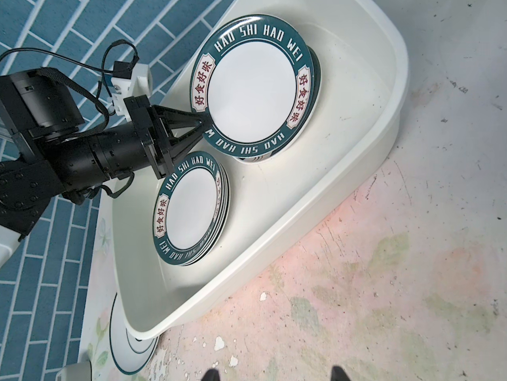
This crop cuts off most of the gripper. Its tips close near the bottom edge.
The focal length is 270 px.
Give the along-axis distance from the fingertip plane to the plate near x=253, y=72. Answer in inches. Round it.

14

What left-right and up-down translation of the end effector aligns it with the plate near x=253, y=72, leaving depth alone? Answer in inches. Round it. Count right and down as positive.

[-1, -4]

